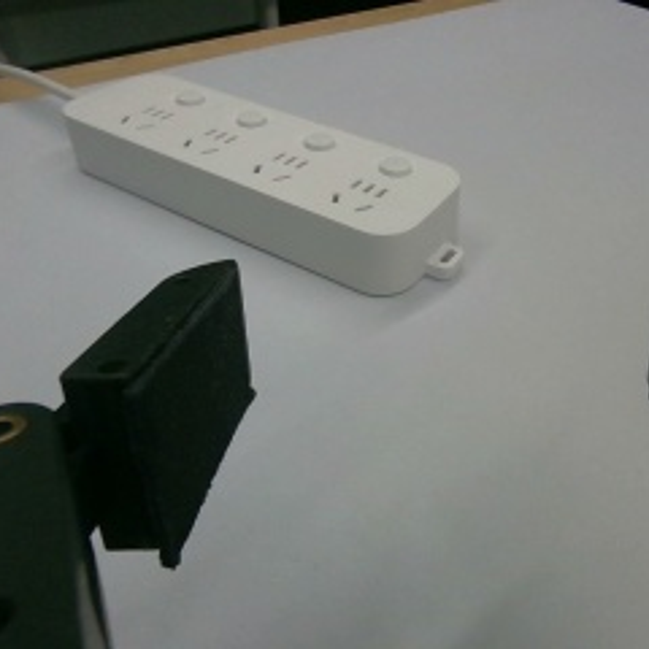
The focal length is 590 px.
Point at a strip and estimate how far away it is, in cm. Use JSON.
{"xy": [263, 174], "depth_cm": 25.8}
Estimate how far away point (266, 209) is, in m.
0.251
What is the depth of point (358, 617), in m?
0.153
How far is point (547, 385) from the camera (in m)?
0.218
